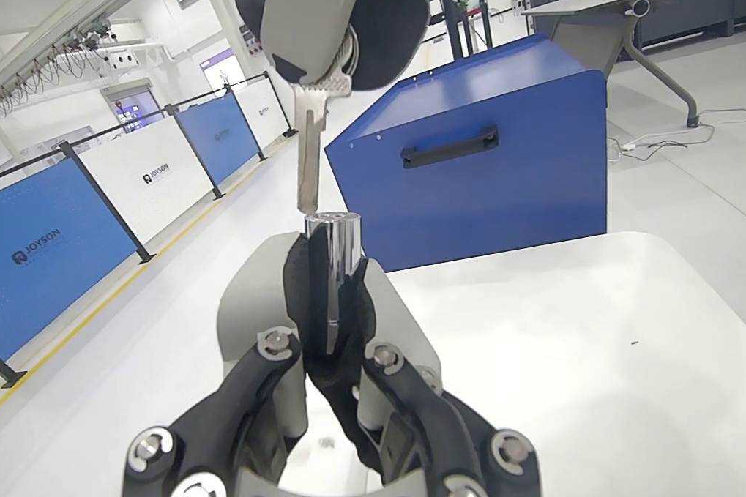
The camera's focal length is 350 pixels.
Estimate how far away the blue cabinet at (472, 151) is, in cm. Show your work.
Real size ~ 40.3 cm
Opposite edges: (335, 177), (605, 127)
Size in pixels = sqrt((605 - 335)**2 + (177 - 127)**2) = 275 px
Depth = focal length * real size / size in pixels = 350 * 40.3 / 275 = 51.3 cm
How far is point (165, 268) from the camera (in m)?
3.03
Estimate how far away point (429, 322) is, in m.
0.48
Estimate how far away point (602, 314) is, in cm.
38.6
